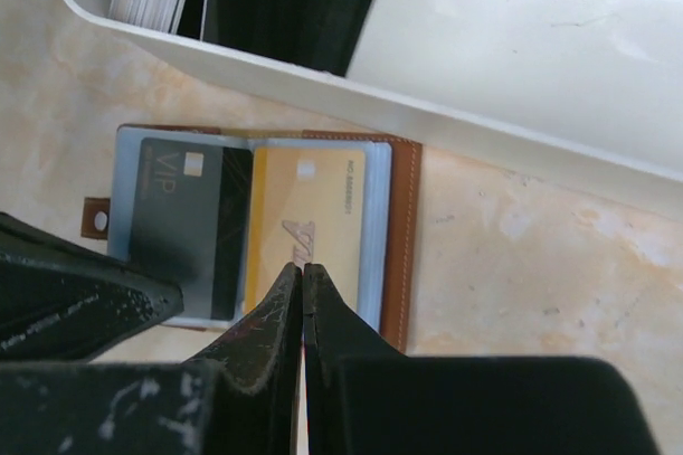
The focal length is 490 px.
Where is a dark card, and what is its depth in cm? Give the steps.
Position in the image: (195, 177)
Opposite edges: (131, 223), (245, 236)
Span in the image = sqrt((245 - 131)^2 + (236 - 223)^2) = 115 px
Physical span: about 5.5 cm
Distance from the camera = focal length * physical span / span in the image = 490 * 5.5 / 115 = 23.4 cm
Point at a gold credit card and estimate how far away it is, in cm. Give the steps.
Position in the image: (306, 179)
Opposite edges: (249, 227), (360, 233)
Span in the image = sqrt((360 - 249)^2 + (233 - 227)^2) = 111 px
Physical span: about 5.3 cm
Distance from the camera = focal length * physical span / span in the image = 490 * 5.3 / 111 = 23.4 cm
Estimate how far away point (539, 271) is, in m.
0.21
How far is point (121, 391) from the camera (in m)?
0.03
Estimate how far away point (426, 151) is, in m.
0.23
